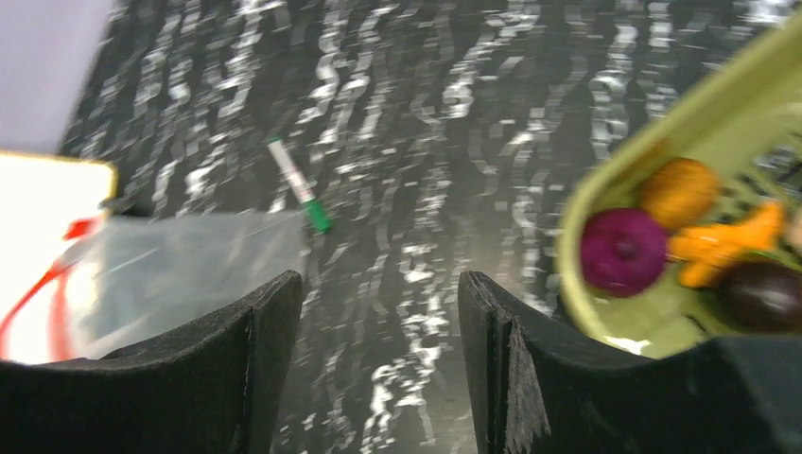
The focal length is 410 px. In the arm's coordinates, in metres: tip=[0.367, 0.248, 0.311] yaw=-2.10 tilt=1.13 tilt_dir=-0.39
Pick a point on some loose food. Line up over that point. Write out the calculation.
Loose food: pixel (622, 250)
Going straight down, the gripper lands at: (464, 309)
Gap right in the picture: about 0.135 m
Gap up in the picture: about 0.039 m
Picture right, in the arm's axes = (cos(yaw), sin(yaw)) = (cos(-2.10), sin(-2.10)) = (-0.505, -0.863)
Picture up, in the arm's axes = (-sin(yaw), cos(yaw)) = (0.863, -0.505)
Move = gap right * picture right + gap up * picture up = 0.135 * (-0.505, -0.863) + 0.039 * (0.863, -0.505) = (-0.035, -0.136) m
Goal = tip + move = (0.367, 0.248) + (-0.035, -0.136) = (0.332, 0.112) m
Distance to move = sqrt((-0.035)^2 + (-0.136)^2) = 0.140 m
Lined up before the move (within 0.02 m)? 0.140 >= 0.02, so no
